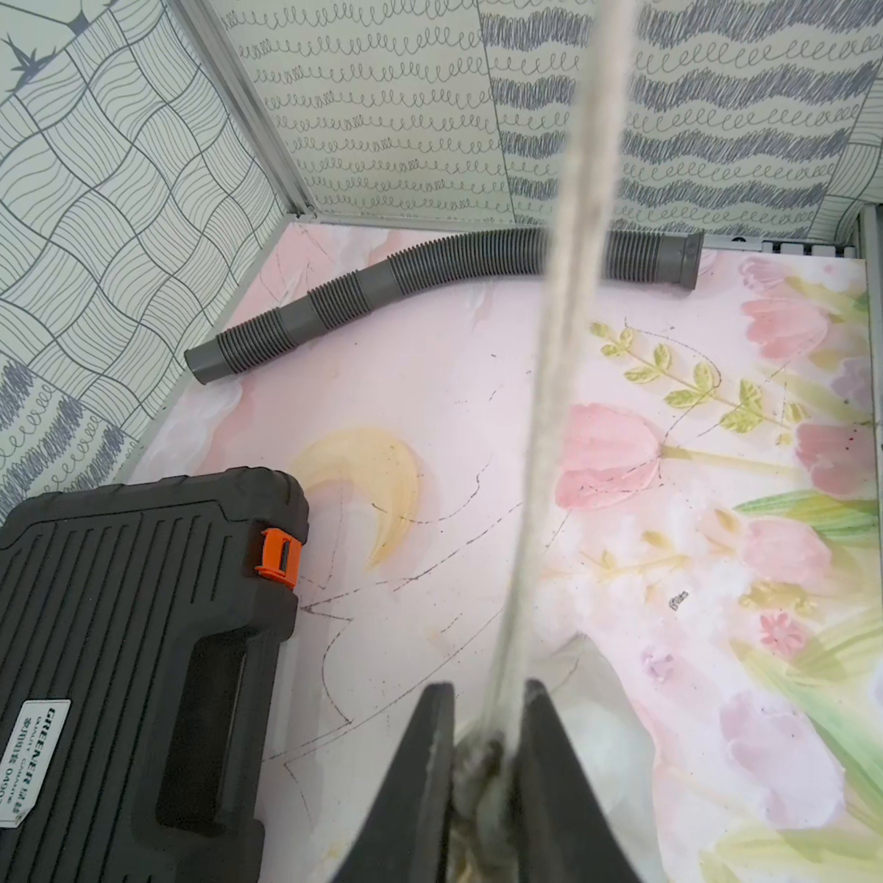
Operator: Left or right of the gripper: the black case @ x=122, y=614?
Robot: My answer: left.
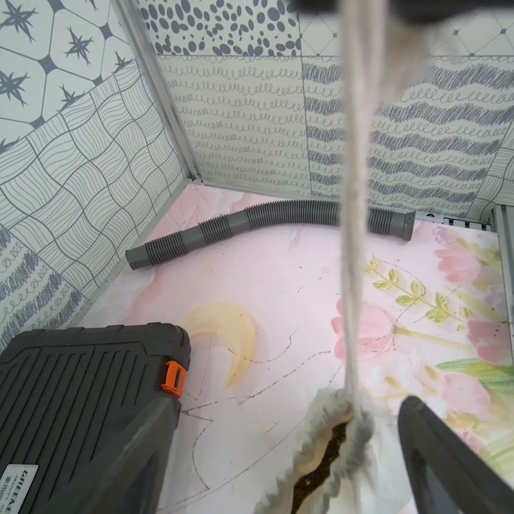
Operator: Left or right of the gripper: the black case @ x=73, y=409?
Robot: My answer: left.
